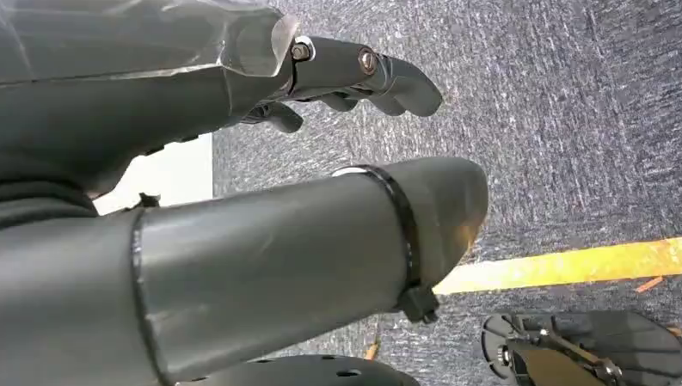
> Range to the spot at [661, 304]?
approx. 0.460 m
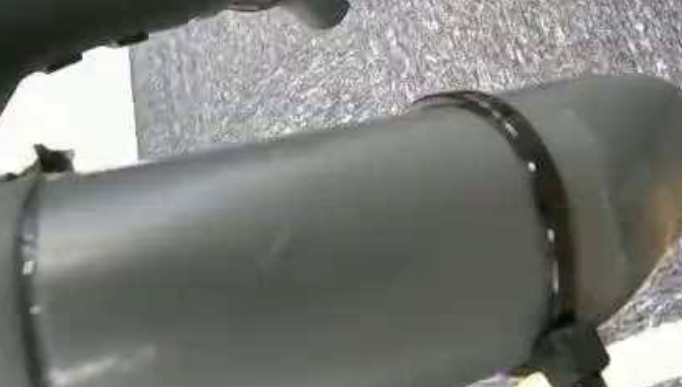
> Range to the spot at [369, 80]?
approx. 0.950 m
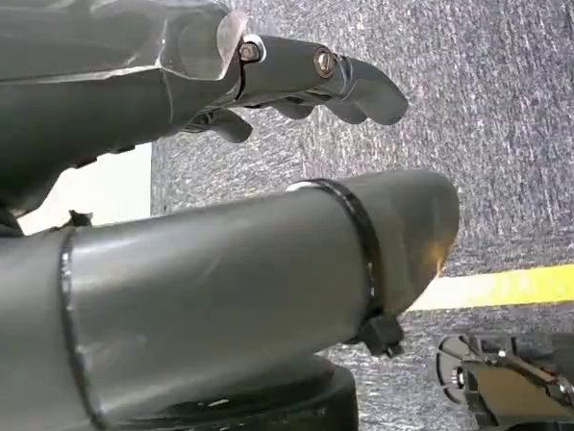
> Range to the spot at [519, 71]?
approx. 0.594 m
